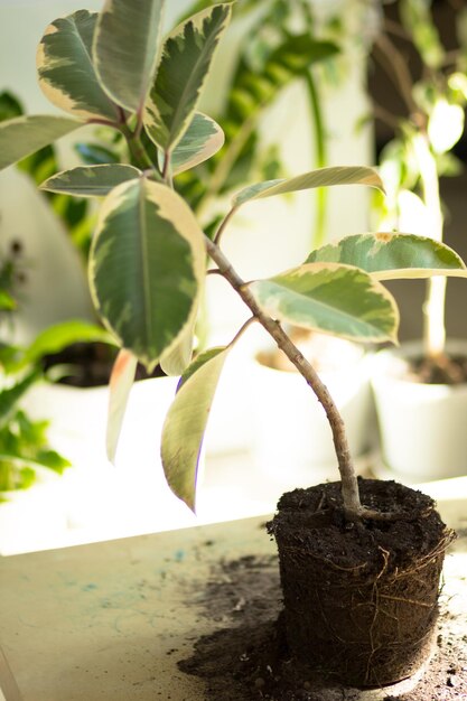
Measured from the camera, the leaf with white edge near <146, 268> is 89 cm away.
The plant stem near <308, 375> sits 104 cm from the camera.
The surface at <119, 246> sits 90 cm from the camera.
Measured in 3D, the distance from the plant stem near <308, 375> to the surface at <69, 67> is 28 cm.
The surface at <156, 541> and the leaf with white edge near <146, 268> sit about 47 cm from each other.
From where the picture was taken, the surface at <156, 541> is about 130 cm away.
